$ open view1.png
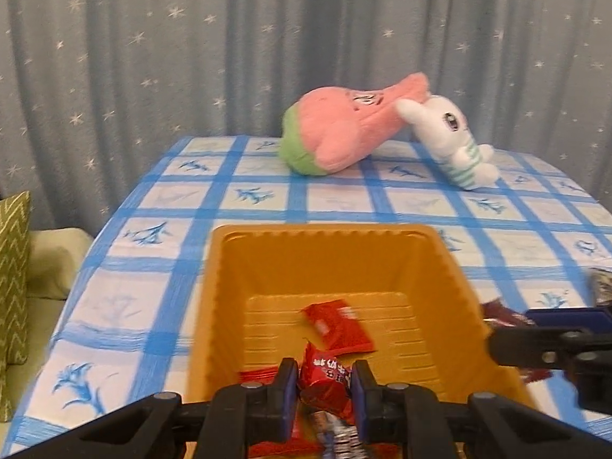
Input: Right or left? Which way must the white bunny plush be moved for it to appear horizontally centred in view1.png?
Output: left
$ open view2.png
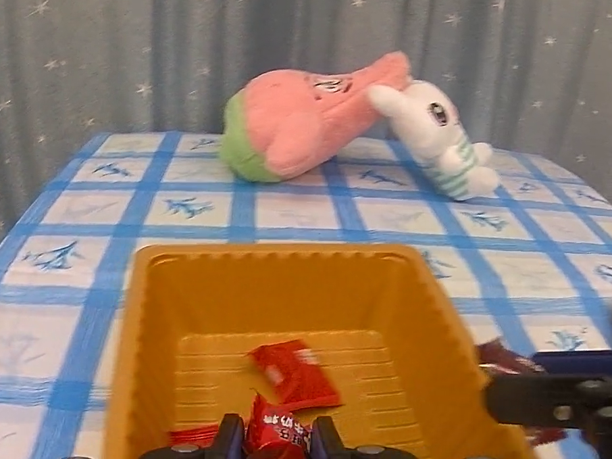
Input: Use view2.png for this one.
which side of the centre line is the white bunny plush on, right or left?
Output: right
